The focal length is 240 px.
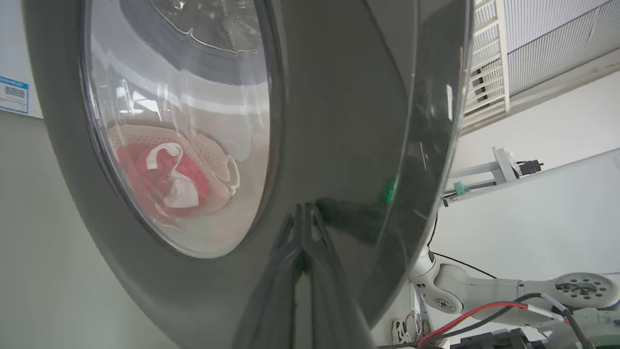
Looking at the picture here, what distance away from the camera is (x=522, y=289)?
1.336 ft

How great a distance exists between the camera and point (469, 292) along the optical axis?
1.488 ft

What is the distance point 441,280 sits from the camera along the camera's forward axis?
48.5 cm
